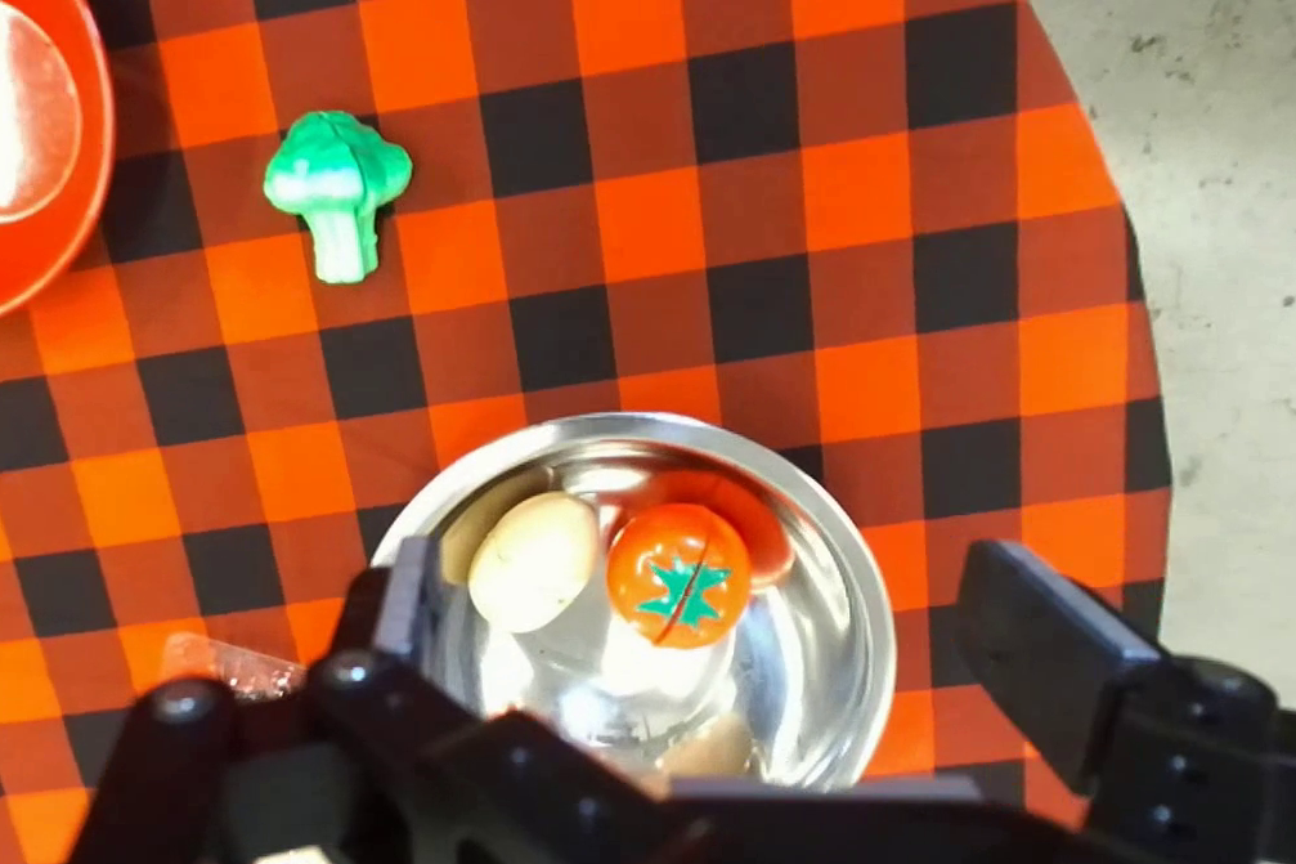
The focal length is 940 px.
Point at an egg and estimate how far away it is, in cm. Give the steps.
Position in the image: (536, 564)
Edge pixels: (481, 616), (591, 506)
Size in the image = sqrt((591 - 481)^2 + (616 - 506)^2) = 156 px
Real size: about 6.3 cm
Distance from the camera = focal length * real size / size in the image = 940 * 6.3 / 156 = 38.0 cm
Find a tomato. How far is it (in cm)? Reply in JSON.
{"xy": [678, 576], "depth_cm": 36.9}
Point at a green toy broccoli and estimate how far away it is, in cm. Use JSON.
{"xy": [339, 195], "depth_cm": 33.1}
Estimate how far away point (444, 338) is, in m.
0.395
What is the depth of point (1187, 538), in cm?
117.4
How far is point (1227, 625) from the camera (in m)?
1.202
